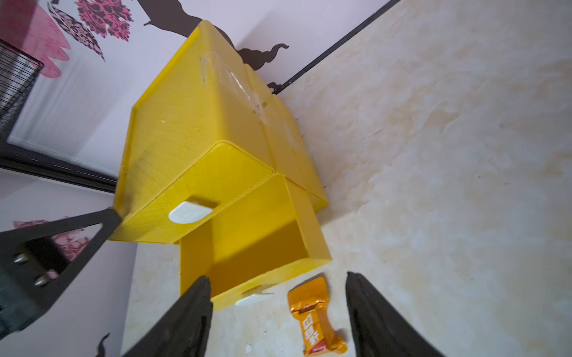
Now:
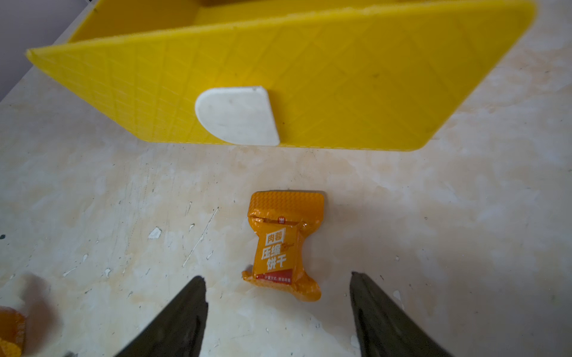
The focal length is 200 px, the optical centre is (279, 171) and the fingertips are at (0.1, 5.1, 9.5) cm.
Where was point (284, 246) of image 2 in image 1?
[314, 325]
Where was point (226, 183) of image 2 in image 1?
[270, 294]
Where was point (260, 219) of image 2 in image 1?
[297, 311]
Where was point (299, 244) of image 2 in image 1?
[322, 318]
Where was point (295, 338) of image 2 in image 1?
out of view
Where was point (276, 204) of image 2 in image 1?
[301, 296]
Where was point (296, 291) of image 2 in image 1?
[332, 350]
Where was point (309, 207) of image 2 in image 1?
[318, 290]
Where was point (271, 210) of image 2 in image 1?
[300, 302]
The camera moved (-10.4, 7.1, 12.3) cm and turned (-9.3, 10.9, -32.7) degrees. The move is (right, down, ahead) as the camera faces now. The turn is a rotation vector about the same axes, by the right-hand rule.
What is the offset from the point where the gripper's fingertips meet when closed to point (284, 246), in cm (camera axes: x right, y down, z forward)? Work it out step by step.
In image 1: (314, 325)
Lens distortion: small, but non-square pixels can throw off triangulation
Depth by eye ≈ 15.9 cm
Right of the camera ≈ 0.4 cm
Down from the camera ≈ 5.5 cm
From the fingertips = (right, down, depth) − fingertips = (0.4, 5.5, 15.9) − (0.1, 5.1, 9.5) = (0.3, 0.4, 6.4) cm
Between the fingers? no
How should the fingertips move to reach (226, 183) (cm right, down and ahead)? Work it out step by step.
In image 1: (270, 294)
Lens distortion: small, but non-square pixels can throw off triangulation
Depth by eye ≈ 21.4 cm
Right of the camera = (x − centre x) × depth / focal length = (226 − 279) × 21.4 / 200 = -5.7 cm
Down from the camera = (y − centre y) × depth / focal length = (183 − 171) × 21.4 / 200 = 1.3 cm
From the fingertips = (right, down, depth) − fingertips = (-5.7, 1.3, 21.4) − (0.1, 5.1, 9.5) = (-5.8, -3.8, 11.9) cm
Between the fingers? no
